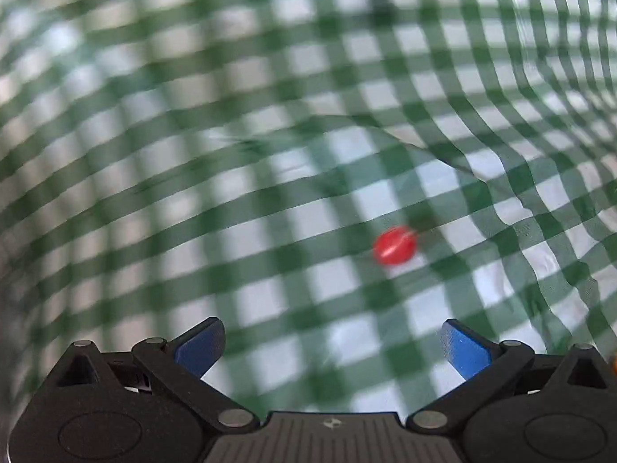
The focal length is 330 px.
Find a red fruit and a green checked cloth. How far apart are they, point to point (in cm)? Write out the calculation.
Red fruit: at (395, 246), depth ≈ 25.6 cm
Green checked cloth: at (212, 125), depth ≈ 29.0 cm
Offset in the image plane ≈ 20.1 cm
Depth offset = 29.0 - 25.6 = 3.4 cm
Straight-line distance = √(offset in the image plane² + depth offset²) = √(20.1² + 3.4²) = 20.4 cm
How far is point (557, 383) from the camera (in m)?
0.064
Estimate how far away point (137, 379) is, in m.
0.081
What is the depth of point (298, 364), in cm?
23.0
